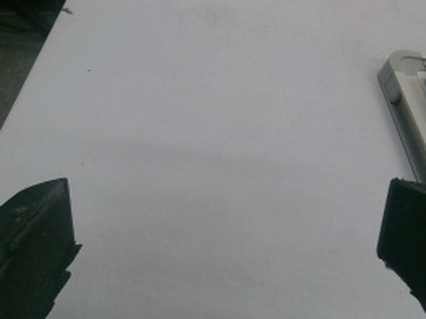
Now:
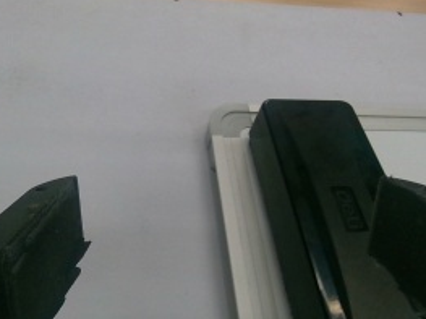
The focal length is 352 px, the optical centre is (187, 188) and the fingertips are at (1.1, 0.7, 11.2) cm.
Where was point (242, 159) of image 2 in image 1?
[423, 92]
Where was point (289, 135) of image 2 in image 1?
out of view
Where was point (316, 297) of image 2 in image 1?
out of view
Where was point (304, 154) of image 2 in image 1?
out of view
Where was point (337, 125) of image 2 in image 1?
out of view
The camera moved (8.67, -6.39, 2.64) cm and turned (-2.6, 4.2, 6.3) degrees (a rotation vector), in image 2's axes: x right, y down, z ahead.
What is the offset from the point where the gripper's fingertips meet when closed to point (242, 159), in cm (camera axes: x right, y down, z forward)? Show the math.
Same point in image 1: (423, 92)
Lens distortion: small
Corrected for the turn = (423, 92) rotated by (2.6, -4.2, -6.3) degrees = (378, 56)
Shift in x = 378 - 242 = 136 px
Pixels from centre = 378 - 187 = 191 px
Depth = (focal length * move right - pixels from centre * move ahead) / shift = (352 * 8.67 - 191 * 2.64) / 136 = (3051.84 - 504.24) / 136 = 2547.6 / 136 = 18.7 cm
Right of the camera = (x - centre x) * depth / focal length = (242 - 187) * 18.7 / 352 = 2.9 cm
Down from the camera = (y - centre y) * depth / focal length = (159 - 188) * 18.7 / 352 = -1.5 cm
Offset = (right, down, depth) - fingertips = (2.9, -1.5, 18.7) - (1.1, 0.7, 11.2) = (1.8, -2.2, 7.5) cm
Between the fingers? no
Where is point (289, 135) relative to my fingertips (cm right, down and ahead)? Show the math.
Same point in image 1: out of view, so can't triangulate
Depth by eye: about 15.9 cm
Right of the camera = (x - centre x) * depth / focal length = (289 - 187) * 15.9 / 352 = 4.6 cm
Down from the camera = (y - centre y) * depth / focal length = (135 - 188) * 15.9 / 352 = -2.4 cm
Offset = (right, down, depth) - fingertips = (4.6, -2.4, 15.9) - (1.1, 0.7, 11.2) = (3.5, -3.1, 4.7) cm
Between the fingers? no
